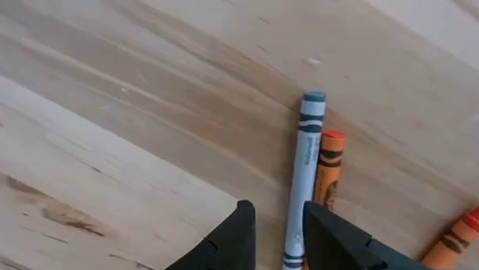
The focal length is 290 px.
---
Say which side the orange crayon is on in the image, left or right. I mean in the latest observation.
right
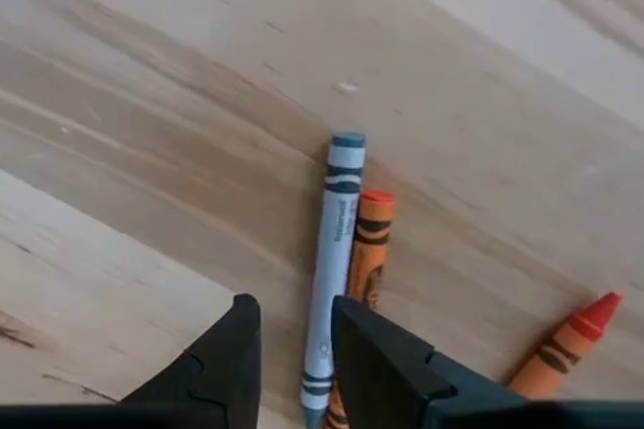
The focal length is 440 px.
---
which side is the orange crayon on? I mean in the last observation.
right
